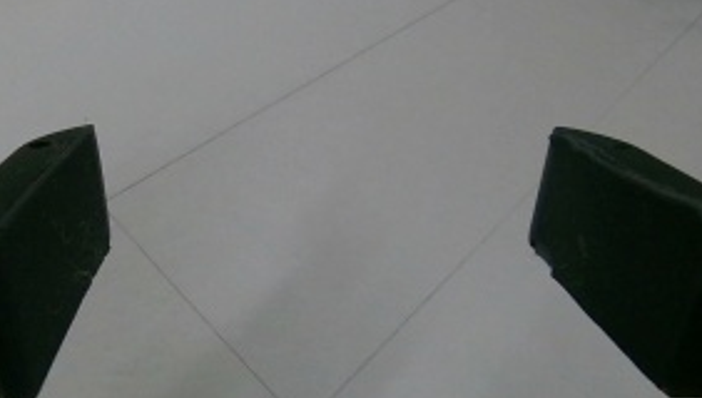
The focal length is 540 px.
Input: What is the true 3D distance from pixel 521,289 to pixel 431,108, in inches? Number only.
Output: 3.3
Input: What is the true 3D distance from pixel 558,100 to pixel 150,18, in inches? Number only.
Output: 7.2
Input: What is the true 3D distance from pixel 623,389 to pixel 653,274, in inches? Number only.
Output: 4.4
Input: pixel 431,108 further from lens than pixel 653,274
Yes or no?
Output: Yes.
